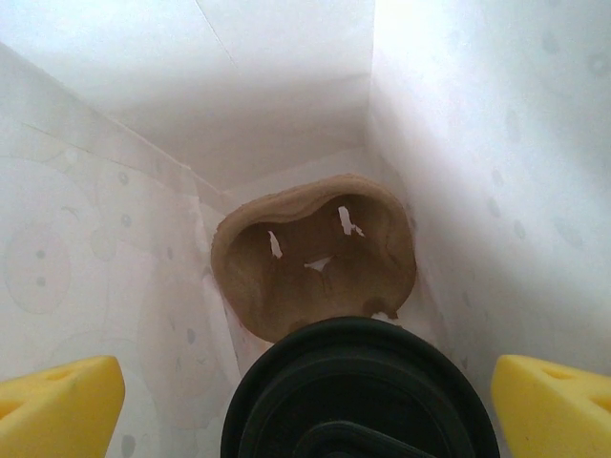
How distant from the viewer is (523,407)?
8.2 cm

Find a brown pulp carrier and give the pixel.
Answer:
(315,258)

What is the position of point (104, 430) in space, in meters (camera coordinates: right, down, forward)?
(-0.047, 0.046, 0.087)

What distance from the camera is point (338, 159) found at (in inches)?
10.92

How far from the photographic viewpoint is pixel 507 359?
88mm

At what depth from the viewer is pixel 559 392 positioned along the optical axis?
0.07 m

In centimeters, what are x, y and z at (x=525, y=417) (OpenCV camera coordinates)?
(4.8, 4.0, 8.1)

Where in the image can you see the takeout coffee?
(358,391)

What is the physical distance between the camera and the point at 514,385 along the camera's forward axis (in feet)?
0.28

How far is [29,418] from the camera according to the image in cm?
6.5

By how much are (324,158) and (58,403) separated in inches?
9.18

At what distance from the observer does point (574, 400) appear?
68mm

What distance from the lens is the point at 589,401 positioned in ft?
0.22
